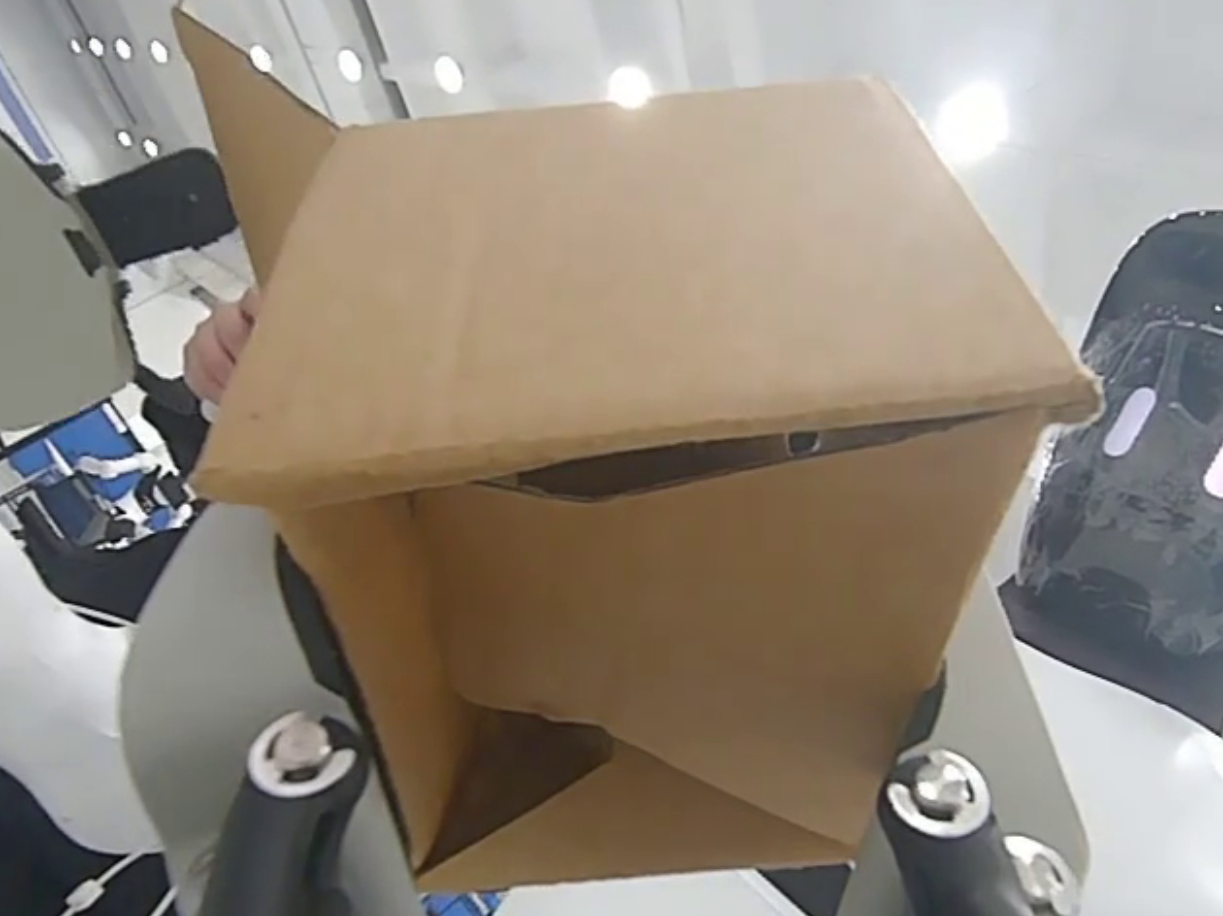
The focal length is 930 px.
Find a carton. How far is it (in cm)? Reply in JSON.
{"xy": [633, 340], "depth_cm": 8.4}
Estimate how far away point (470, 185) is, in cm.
10.9
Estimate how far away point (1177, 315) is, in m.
0.447
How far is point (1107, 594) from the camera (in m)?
0.458
